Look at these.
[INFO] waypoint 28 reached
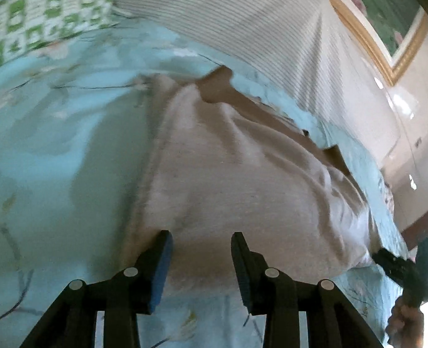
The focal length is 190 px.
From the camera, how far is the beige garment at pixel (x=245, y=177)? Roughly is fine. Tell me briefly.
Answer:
Roughly 176 millimetres from the viewpoint.
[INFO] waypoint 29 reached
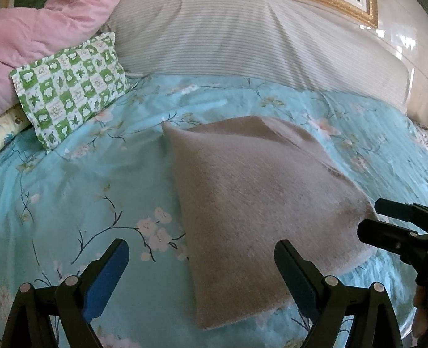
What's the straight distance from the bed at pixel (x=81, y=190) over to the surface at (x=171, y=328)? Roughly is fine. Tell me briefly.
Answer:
Estimated: 222 millimetres.
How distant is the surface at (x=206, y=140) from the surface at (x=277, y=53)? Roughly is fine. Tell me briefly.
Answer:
Somewhere around 481 millimetres.
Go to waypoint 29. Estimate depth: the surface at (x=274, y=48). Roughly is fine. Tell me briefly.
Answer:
Close to 492 millimetres.
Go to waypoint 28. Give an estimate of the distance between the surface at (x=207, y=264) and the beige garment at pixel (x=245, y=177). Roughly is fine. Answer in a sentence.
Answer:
It comes to 87 millimetres.
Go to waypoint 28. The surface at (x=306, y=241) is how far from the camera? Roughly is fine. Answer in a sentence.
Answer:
I'd estimate 170 millimetres.
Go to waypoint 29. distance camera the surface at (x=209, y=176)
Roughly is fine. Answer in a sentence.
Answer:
It's about 195 millimetres away.
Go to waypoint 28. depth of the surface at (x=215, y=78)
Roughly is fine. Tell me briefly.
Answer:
264 millimetres, roughly.
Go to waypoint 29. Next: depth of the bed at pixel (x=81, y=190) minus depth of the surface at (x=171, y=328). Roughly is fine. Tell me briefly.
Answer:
Something like 106 millimetres.
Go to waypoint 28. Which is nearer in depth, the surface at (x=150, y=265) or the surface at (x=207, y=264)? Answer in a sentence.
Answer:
The surface at (x=150, y=265) is closer to the camera.
